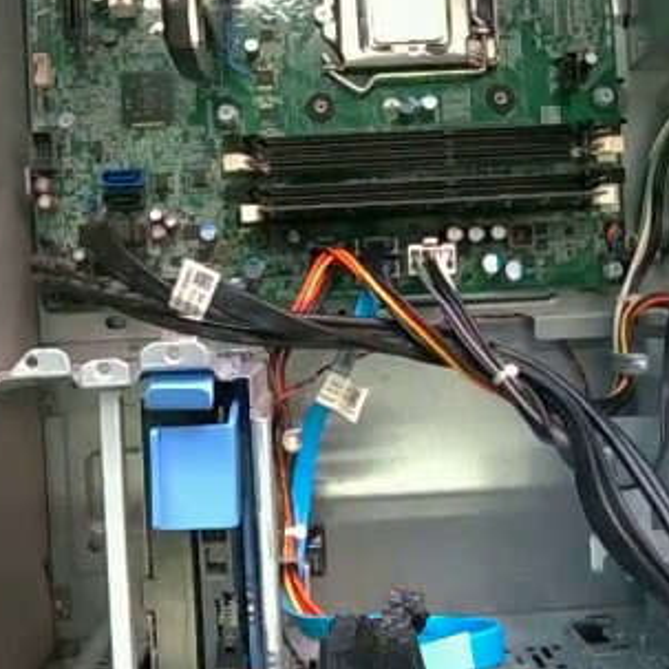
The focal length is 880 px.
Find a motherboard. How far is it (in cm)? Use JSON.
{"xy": [323, 14], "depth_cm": 36.3}
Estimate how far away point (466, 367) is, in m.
0.308
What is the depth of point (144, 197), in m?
0.359
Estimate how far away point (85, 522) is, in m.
0.375
